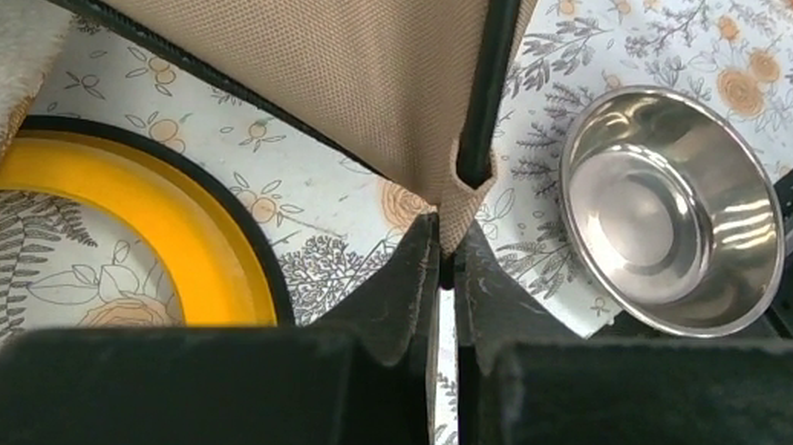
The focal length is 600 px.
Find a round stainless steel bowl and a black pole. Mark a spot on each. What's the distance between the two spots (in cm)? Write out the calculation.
Round stainless steel bowl: pixel (671, 210), depth ≈ 35.9 cm
Black pole: pixel (504, 26), depth ≈ 10.0 cm
Gap across the image ≈ 13.4 cm
Depth gap = 35.9 − 10.0 = 25.9 cm
Distance = √(gap across the image² + depth gap²) = √(13.4² + 25.9²) = 29.2 cm
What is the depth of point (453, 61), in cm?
11.2
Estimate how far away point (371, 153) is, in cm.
12.8
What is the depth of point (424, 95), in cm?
11.9
